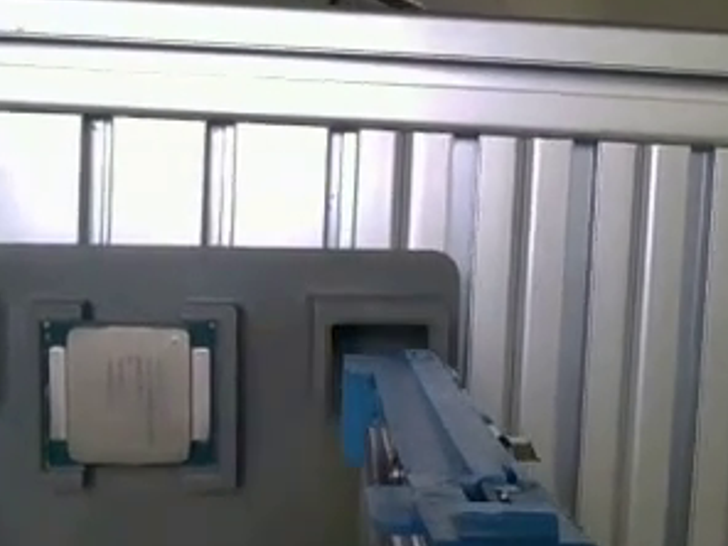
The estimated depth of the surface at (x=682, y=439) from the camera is 12.9in.
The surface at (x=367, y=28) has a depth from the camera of 12.4in.
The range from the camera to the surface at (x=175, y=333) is 11.6in.
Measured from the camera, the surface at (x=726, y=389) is 12.9in away.
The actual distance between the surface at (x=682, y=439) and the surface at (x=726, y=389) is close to 0.9in.
